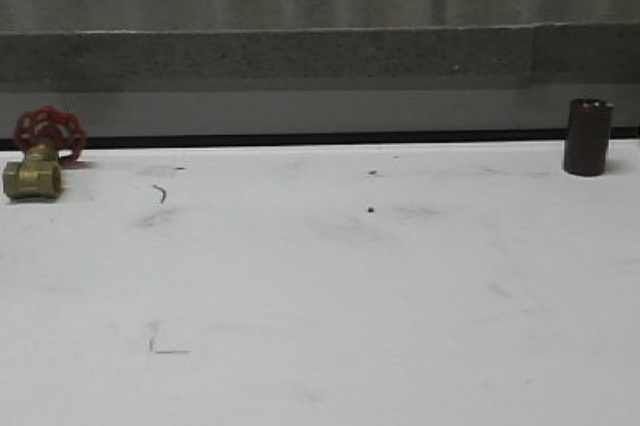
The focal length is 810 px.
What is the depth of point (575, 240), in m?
0.51
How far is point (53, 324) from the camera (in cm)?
42.8
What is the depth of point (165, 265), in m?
0.48
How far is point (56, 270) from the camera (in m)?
0.48
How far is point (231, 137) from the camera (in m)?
0.67
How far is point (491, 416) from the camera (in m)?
0.36
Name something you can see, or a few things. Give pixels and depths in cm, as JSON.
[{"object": "dark brown cylindrical coupling", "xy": [589, 122], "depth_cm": 57.5}, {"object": "brass valve red handwheel", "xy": [50, 138], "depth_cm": 60.0}]
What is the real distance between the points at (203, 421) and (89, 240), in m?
0.20
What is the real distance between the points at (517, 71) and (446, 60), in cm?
5.7
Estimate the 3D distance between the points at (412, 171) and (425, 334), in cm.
21.8
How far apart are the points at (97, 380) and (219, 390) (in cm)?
5.9
